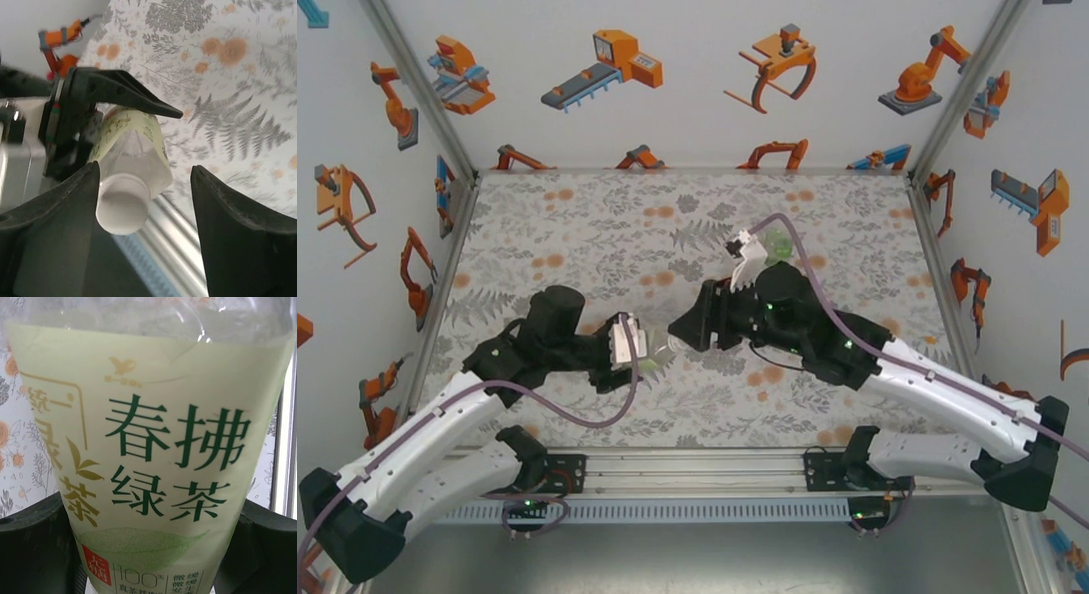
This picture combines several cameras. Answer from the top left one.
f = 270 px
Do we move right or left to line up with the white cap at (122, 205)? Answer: left
